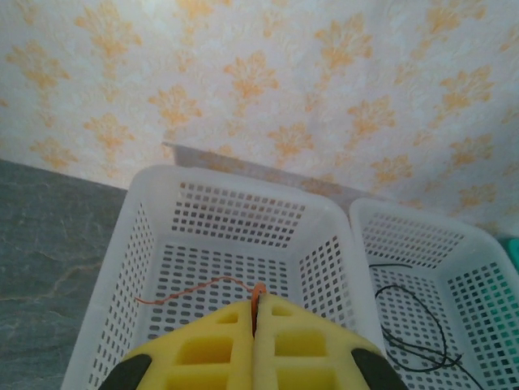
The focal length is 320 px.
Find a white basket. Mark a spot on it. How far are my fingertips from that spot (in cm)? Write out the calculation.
Where the fingertips would meet: pixel (259, 314), depth ~ 9.4 cm
White basket: pixel (193, 225), depth ~ 42.1 cm
Forward = object depth - fingertip depth = 42.1 - 9.4 = 32.7 cm
Right of the fingertips ~ -8.3 cm
Down from the fingertips ~ 0.4 cm
Straight-line distance = sqrt(forward**2 + right**2 + down**2) = sqrt(32.7**2 + (-8.3)**2 + 0.4**2) = 33.7 cm
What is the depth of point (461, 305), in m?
0.49
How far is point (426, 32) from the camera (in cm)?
29.1
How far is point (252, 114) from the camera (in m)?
0.37
